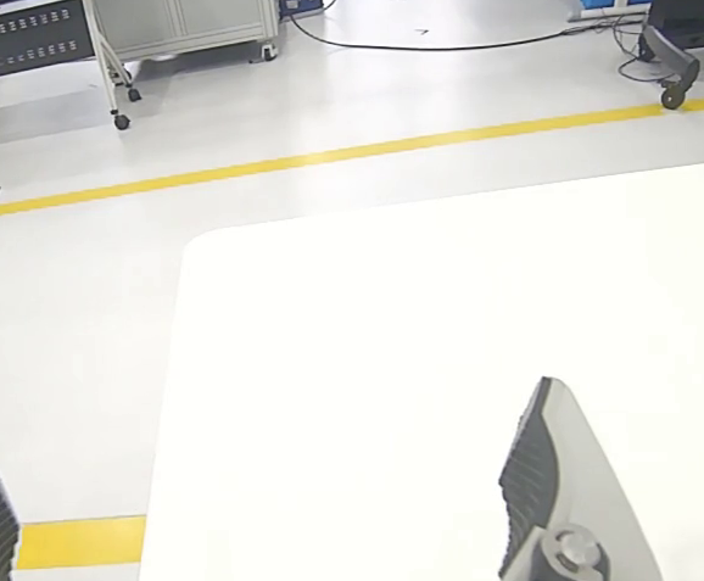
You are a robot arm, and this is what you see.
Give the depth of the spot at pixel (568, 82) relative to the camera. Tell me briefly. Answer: Maybe 2452 millimetres.
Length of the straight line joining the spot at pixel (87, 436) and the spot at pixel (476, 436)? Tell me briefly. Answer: Close to 1091 millimetres.
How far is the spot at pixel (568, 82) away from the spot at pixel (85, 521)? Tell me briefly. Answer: About 2310 millimetres apart.
